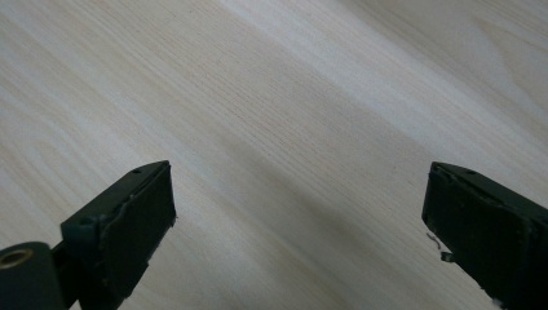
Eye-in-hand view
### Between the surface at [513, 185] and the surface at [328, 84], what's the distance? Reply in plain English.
As the crow flies, the surface at [513, 185] to the surface at [328, 84] is 9.3 cm.

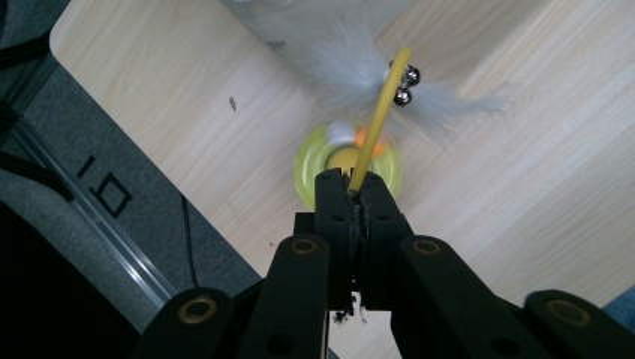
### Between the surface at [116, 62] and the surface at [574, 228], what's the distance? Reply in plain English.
As the crow flies, the surface at [116, 62] to the surface at [574, 228] is 49.2 cm.

